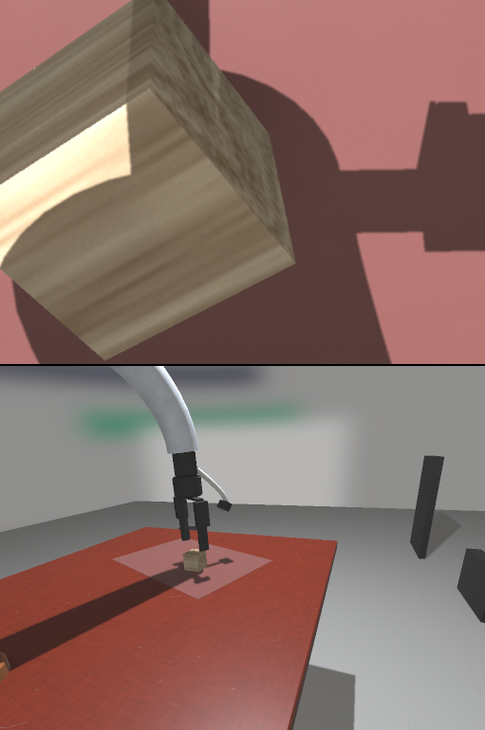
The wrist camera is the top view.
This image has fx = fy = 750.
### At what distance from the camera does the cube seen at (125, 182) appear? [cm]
Around 12.9 cm.

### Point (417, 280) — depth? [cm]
Approximately 21.3 cm.

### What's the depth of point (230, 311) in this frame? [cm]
The depth is 21.5 cm.

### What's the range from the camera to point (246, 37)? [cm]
It's about 16.5 cm away.

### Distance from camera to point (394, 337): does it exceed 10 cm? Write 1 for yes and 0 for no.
1

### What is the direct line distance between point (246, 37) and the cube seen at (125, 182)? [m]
~0.053 m

